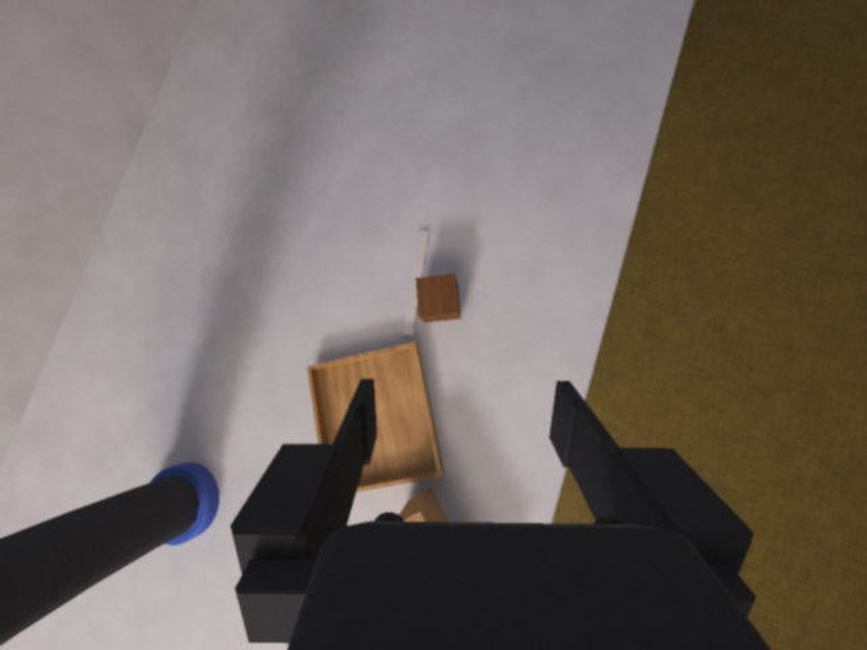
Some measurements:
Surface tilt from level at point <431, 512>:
90°
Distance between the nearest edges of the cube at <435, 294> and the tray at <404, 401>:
2.6 centimetres
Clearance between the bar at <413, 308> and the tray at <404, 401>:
1.1 centimetres
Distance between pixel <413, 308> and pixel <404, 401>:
11.1 centimetres
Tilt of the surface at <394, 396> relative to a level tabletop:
0°
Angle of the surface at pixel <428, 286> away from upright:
90°
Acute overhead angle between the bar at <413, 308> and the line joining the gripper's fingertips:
82°
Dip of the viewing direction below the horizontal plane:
78°
